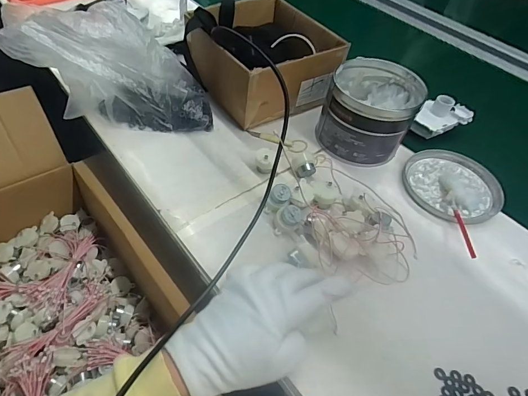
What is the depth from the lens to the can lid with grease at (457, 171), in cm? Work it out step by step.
Edge pixels: (405, 162), (501, 210)
True size across the line of sight ≈ 15.2 cm
Apparent size = √((501 - 405)² + (210 - 162)²) = 107 px
Focal length ≈ 350 px
Depth = focal length · true size / apparent size = 350 · 15.2 / 107 = 49.7 cm
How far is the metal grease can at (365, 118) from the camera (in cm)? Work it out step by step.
Edge pixels: (393, 62), (343, 161)
True size across the line of sight ≈ 16.4 cm
Apparent size = √((393 - 343)² + (161 - 62)²) = 111 px
Depth = focal length · true size / apparent size = 350 · 16.4 / 111 = 51.7 cm
